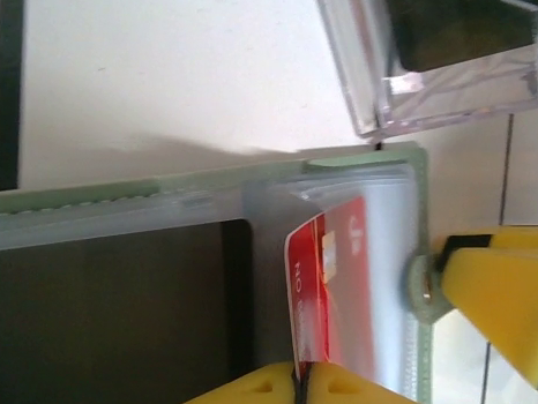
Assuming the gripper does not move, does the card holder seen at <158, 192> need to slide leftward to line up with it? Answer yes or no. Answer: no
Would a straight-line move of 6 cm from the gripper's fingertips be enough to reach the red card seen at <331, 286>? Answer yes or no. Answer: yes
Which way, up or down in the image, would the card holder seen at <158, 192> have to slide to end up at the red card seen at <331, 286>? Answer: down
